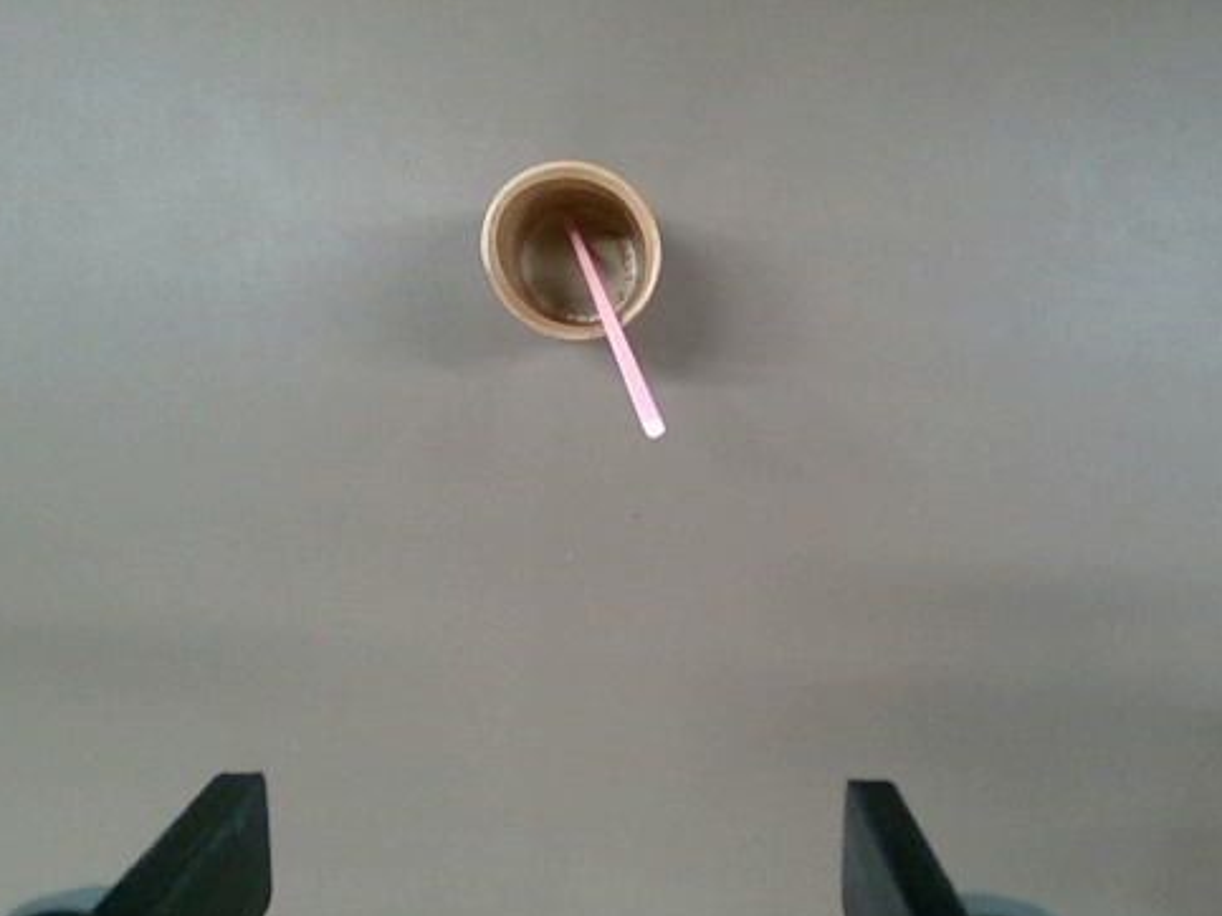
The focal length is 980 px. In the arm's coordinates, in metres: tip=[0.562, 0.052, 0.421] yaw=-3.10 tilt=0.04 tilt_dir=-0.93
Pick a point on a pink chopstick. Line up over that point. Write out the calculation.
Pink chopstick: pixel (583, 254)
Going straight down, the gripper lands at: (622, 487)
Gap right in the picture ≈ -0.018 m
Gap up in the picture ≈ 0.130 m
Picture right, in the arm's axes = (cos(yaw), sin(yaw)) = (cos(-3.10), sin(-3.10)) = (-0.999, -0.042)
Picture up, in the arm's axes = (-sin(yaw), cos(yaw)) = (0.042, -0.999)
Move = gap right · picture right + gap up · picture up = -0.018 · (-0.999, -0.042) + 0.130 · (0.042, -0.999) = (0.023, -0.129) m
Goal = tip + move = (0.562, 0.052) + (0.023, -0.129) = (0.585, -0.077) m
Length of the move = √(0.023² + (-0.129)²) = 0.131 m
Already lined up (within 0.02 m)? 0.131 ≥ 0.02, so no
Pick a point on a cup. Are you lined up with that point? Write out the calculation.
Cup: pixel (509, 241)
Going straight down, the gripper lands at: (622, 487)
Gap right in the picture ≈ -0.053 m
Gap up in the picture ≈ 0.135 m
Picture right, in the arm's axes = (cos(yaw), sin(yaw)) = (cos(-3.10), sin(-3.10)) = (-0.999, -0.042)
Picture up, in the arm's axes = (-sin(yaw), cos(yaw)) = (0.042, -0.999)
Move = gap right · picture right + gap up · picture up = -0.053 · (-0.999, -0.042) + 0.135 · (0.042, -0.999) = (0.059, -0.133) m
Goal = tip + move = (0.562, 0.052) + (0.059, -0.133) = (0.621, -0.081) m
Length of the move = √(0.059² + (-0.133)²) = 0.145 m
Lined up (within 0.02 m)? 0.145 ≥ 0.02, so no
